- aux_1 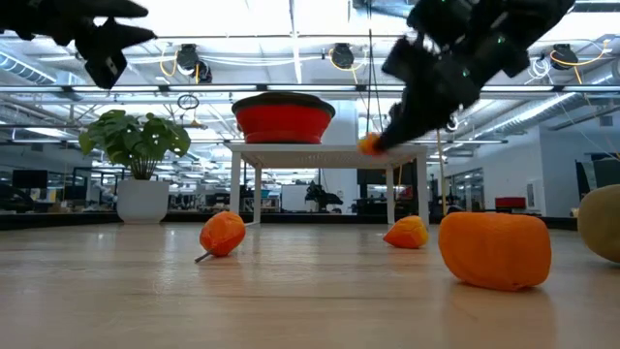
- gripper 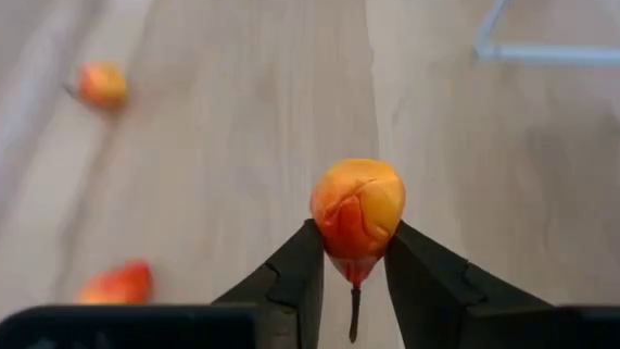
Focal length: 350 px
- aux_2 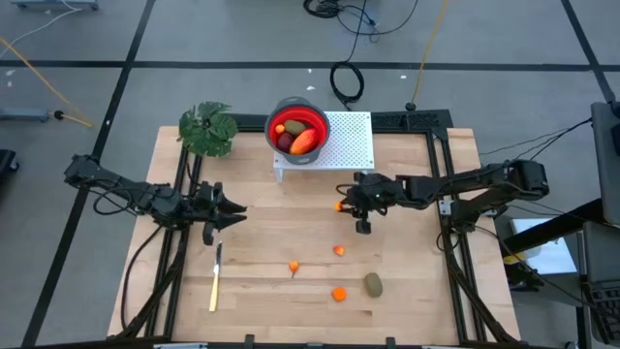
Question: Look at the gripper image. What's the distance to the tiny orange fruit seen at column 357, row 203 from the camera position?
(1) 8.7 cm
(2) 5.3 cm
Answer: (1) 8.7 cm

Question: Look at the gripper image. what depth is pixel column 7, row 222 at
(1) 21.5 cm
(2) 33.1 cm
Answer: (1) 21.5 cm

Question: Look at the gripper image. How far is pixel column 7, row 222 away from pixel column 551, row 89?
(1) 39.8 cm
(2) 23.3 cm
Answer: (1) 39.8 cm

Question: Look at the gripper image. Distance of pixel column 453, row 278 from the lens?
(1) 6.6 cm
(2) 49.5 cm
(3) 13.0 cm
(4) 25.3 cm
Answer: (1) 6.6 cm

